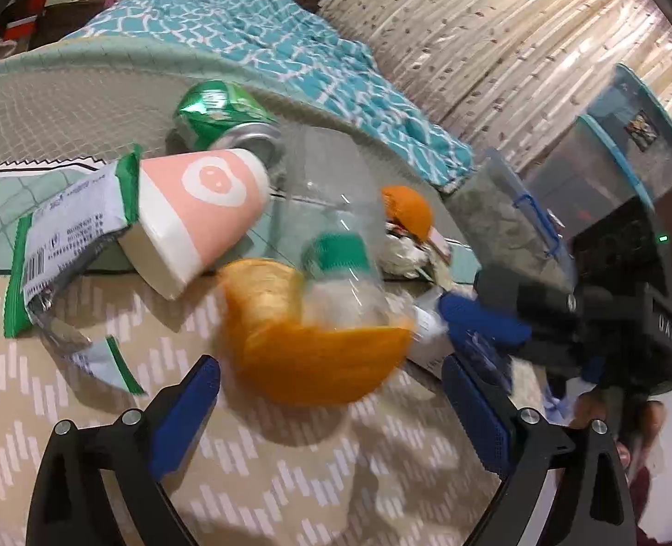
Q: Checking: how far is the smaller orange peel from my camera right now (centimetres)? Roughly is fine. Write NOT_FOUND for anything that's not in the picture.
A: Around 25cm.
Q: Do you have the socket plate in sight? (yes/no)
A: No.
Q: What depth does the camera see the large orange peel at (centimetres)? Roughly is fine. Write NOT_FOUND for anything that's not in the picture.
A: Around 10cm.
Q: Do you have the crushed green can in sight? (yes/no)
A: Yes.
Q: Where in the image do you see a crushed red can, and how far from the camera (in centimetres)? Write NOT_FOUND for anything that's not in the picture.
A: NOT_FOUND
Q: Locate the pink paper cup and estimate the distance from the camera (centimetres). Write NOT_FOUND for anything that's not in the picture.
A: (201,212), 12cm
